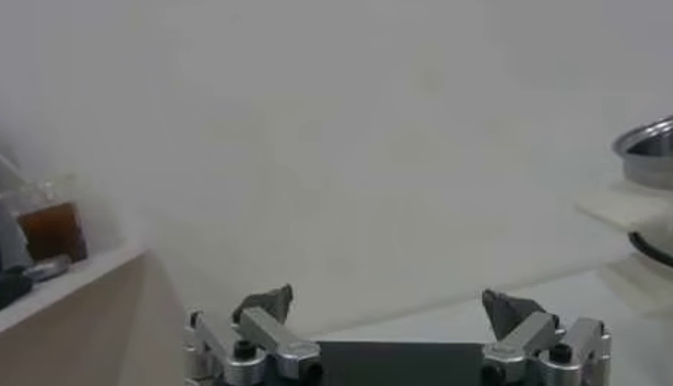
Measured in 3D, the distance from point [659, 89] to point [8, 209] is 90 centimeters.
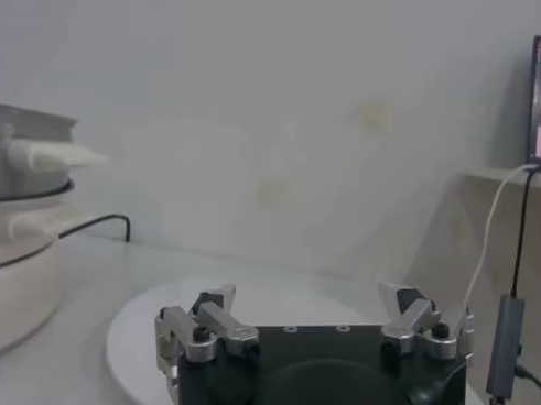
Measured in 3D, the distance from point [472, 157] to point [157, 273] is 62 centimeters.
